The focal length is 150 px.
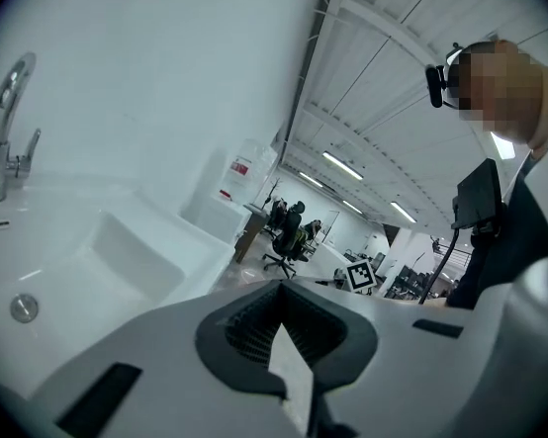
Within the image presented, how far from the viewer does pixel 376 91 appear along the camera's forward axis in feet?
4.325

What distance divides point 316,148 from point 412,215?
382.7 cm

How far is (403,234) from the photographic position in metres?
4.860

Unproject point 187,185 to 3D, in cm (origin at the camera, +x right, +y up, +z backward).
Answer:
(-58.8, 22.0, -91.9)

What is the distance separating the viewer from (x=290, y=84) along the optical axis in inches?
61.72

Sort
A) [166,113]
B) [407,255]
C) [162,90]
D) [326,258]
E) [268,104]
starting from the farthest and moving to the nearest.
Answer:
1. [407,255]
2. [326,258]
3. [268,104]
4. [166,113]
5. [162,90]

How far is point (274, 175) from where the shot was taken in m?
4.940

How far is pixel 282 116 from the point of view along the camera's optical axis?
2.314 meters

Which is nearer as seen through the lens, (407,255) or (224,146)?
(224,146)

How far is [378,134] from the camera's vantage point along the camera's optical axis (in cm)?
208.7

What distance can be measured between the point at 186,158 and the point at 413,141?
119.57 inches

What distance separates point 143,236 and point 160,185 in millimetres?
462

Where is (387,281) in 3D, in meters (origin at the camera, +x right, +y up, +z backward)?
(4.539, -2.618, -4.936)

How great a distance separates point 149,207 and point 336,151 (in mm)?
4177

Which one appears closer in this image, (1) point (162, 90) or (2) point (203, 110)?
(1) point (162, 90)

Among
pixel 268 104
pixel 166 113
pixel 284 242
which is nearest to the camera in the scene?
pixel 166 113

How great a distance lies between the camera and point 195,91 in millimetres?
499

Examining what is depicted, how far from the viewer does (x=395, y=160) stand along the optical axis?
7.894ft

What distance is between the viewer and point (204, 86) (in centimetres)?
52.1

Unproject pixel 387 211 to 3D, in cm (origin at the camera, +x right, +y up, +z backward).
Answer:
(408.2, 23.2, -456.5)

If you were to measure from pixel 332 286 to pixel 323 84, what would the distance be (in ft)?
8.923

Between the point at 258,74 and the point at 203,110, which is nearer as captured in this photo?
the point at 203,110

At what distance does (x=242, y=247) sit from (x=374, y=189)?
4662 mm
